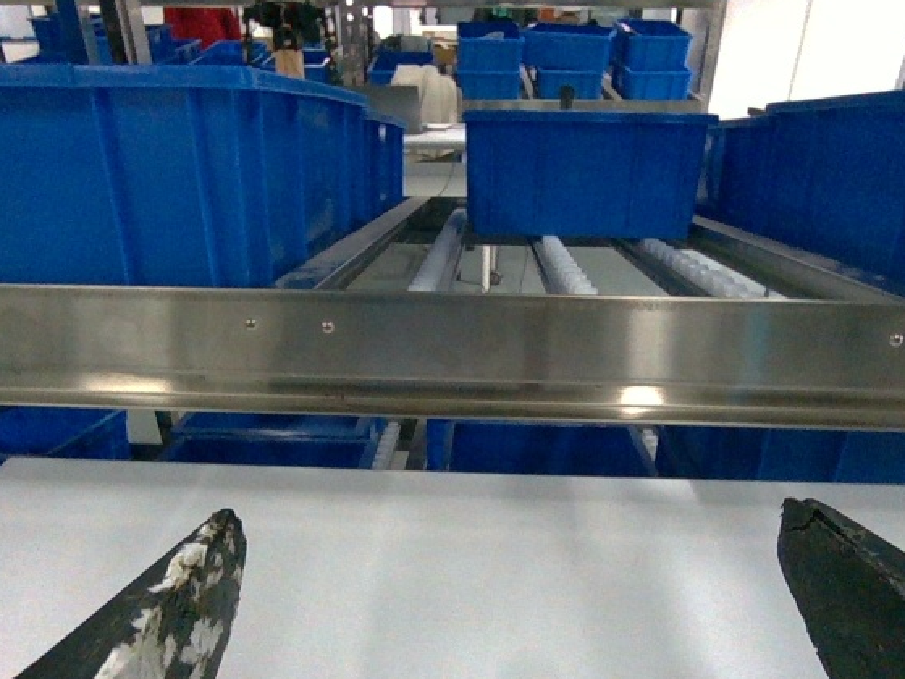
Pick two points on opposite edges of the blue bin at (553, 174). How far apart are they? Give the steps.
Actual size ≈ 31.8 cm
Edge pixels: (470, 173), (698, 176)
Size in pixels = √((698 − 470)² + (176 − 173)²) = 228 px
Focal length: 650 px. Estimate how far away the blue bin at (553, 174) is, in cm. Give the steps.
Depth = focal length × actual size ÷ size in pixels = 650 × 31.8 ÷ 228 = 90.7 cm
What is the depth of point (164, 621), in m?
0.075
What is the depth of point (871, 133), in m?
0.631
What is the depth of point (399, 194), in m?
1.272
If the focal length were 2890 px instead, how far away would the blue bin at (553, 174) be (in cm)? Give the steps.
Depth = focal length × actual size ÷ size in pixels = 2890 × 31.8 ÷ 228 = 403.1 cm
